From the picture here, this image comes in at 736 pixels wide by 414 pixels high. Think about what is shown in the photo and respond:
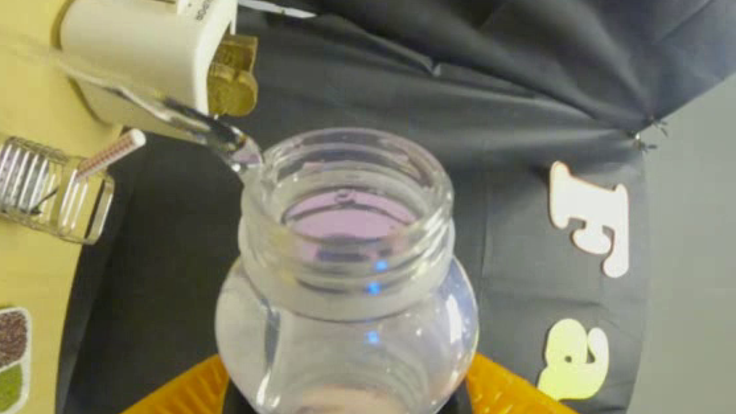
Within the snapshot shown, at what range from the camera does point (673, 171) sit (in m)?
1.198

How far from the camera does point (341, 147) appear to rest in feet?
0.293

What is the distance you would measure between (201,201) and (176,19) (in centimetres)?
46.5

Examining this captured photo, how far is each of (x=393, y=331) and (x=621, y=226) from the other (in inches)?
46.89

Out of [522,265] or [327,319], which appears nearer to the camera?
[327,319]

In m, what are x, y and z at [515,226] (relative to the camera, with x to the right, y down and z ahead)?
(0.332, 0.054, 0.936)

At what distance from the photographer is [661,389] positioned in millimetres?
1032

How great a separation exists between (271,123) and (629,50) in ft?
2.943

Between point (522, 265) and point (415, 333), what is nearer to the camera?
point (415, 333)

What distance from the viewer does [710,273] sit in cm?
107.7

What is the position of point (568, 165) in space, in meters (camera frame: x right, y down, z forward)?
(0.534, -0.117, 1.062)

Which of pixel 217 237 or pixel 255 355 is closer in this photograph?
pixel 255 355

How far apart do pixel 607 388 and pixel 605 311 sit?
0.233m

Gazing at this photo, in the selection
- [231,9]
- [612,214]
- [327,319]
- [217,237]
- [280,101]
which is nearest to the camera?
[327,319]

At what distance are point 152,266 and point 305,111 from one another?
467 millimetres

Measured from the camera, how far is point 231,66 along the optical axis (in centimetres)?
47.6

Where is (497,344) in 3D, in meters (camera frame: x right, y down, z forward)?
(0.266, 0.327, 0.827)

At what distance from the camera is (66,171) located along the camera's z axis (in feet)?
0.951

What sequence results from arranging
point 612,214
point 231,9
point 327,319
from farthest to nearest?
point 612,214 → point 231,9 → point 327,319

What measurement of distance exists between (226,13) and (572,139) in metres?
1.014

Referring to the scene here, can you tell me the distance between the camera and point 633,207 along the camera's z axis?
43.45 inches

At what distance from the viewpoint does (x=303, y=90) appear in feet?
2.912

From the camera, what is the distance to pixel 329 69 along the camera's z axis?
0.926m
